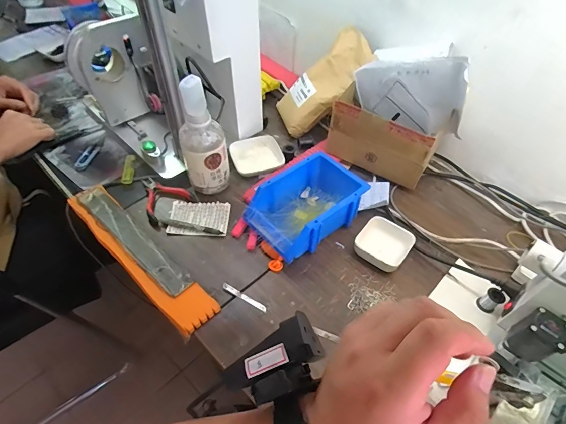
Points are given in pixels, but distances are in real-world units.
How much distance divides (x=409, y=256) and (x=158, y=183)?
48.0cm

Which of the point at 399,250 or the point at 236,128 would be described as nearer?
the point at 399,250

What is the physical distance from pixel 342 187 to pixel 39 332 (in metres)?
1.016

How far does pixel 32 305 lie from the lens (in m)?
0.685

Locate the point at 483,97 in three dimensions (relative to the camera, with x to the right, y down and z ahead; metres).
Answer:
(0.366, -0.206, 0.652)

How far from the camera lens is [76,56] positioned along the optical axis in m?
0.676

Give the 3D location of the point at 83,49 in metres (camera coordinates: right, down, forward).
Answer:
(-0.367, -0.297, 0.687)

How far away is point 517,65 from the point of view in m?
0.587

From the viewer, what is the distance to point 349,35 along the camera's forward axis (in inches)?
29.14

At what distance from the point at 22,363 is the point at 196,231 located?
0.870m

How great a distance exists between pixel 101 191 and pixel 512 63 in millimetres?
741

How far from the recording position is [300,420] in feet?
0.756

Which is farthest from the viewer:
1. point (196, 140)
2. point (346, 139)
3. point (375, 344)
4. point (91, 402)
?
point (91, 402)

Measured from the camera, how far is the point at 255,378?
0.247 m

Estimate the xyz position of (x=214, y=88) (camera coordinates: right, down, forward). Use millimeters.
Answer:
(-132, -237, 710)

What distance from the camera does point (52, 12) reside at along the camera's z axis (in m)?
1.344

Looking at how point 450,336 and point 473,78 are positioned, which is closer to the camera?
point 450,336

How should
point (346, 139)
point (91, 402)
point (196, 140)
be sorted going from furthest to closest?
point (91, 402) > point (346, 139) > point (196, 140)

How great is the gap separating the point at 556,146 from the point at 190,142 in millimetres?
618

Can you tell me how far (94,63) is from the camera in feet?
2.352

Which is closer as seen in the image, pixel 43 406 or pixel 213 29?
pixel 213 29

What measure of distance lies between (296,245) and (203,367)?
2.593ft

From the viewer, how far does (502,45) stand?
59.0cm
